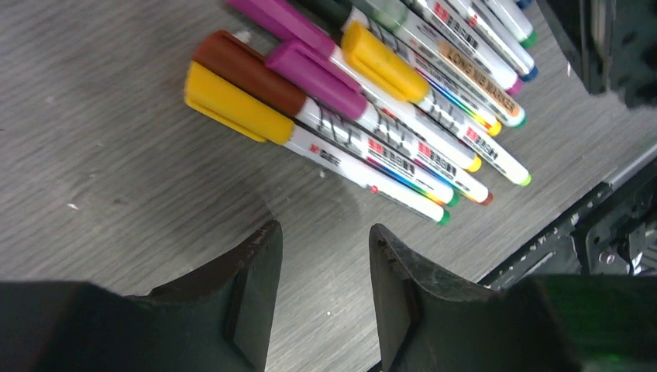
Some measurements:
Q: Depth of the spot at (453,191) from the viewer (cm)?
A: 17.5 cm.
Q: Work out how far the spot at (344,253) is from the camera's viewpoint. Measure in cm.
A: 17.0 cm.
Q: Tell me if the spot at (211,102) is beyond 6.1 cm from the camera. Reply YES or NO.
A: YES.
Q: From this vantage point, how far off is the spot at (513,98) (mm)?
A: 180 mm.
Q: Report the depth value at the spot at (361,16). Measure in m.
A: 0.127 m.
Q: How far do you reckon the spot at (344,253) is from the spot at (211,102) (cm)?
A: 9.7 cm.
